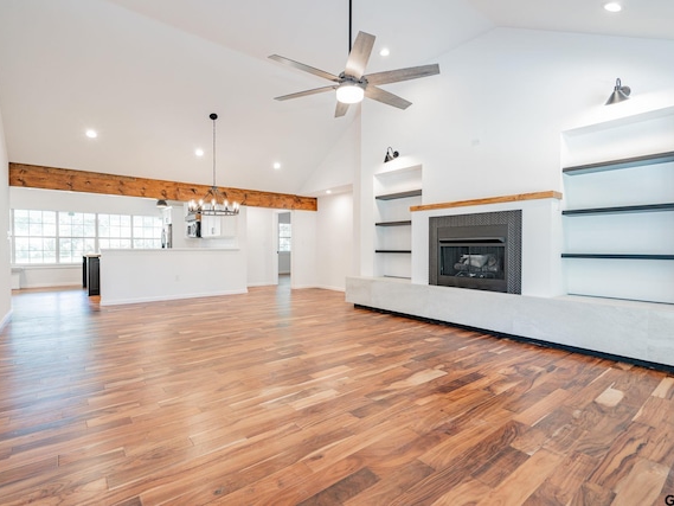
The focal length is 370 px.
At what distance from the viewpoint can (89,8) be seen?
4.19 metres

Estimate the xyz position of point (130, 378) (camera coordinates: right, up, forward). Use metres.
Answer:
(-1.63, -0.99, 2.97)

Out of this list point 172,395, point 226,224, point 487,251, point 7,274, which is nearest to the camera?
point 172,395

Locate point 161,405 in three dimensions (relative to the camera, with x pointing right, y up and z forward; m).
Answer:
(-1.15, -1.00, 2.46)

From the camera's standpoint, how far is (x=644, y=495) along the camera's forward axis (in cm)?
151

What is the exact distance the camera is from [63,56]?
15.4ft

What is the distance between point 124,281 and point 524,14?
23.9 ft

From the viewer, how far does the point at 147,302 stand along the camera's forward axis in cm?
700

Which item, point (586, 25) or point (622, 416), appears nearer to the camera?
point (622, 416)

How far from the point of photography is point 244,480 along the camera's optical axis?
166cm

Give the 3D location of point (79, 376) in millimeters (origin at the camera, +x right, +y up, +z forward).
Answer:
(-2063, -990, 3028)

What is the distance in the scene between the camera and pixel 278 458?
183 cm

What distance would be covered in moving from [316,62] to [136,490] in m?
5.16

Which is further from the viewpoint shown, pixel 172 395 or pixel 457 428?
pixel 172 395

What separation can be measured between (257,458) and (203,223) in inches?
351

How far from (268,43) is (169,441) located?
4.66 metres

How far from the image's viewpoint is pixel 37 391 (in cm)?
272

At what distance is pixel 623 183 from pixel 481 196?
1.44m

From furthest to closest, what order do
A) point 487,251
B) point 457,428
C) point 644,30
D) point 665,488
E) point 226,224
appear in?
point 226,224, point 487,251, point 644,30, point 457,428, point 665,488

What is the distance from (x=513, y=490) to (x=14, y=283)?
11763 mm

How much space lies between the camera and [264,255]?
33.6 feet

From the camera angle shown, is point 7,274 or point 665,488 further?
point 7,274

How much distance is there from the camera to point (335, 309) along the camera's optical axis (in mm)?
6119
